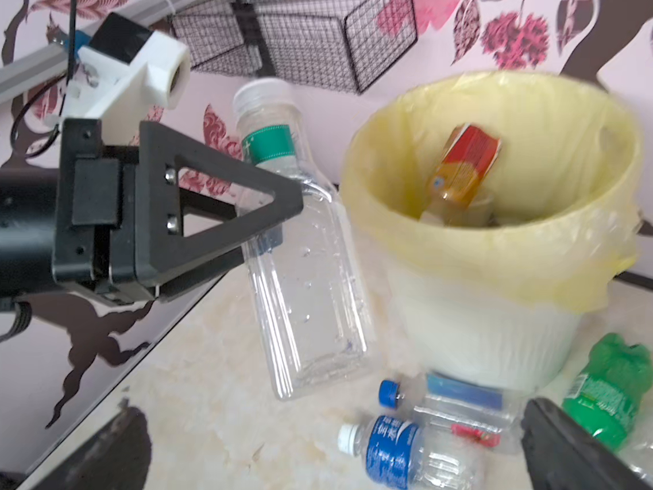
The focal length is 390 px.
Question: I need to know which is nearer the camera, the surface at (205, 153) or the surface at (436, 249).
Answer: the surface at (205, 153)

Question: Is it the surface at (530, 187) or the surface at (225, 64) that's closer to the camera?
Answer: the surface at (530, 187)

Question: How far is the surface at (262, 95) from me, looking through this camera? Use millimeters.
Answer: roughly 218 millimeters

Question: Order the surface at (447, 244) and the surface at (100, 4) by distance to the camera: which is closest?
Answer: the surface at (447, 244)

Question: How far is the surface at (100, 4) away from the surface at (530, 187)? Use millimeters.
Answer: roughly 659 millimeters

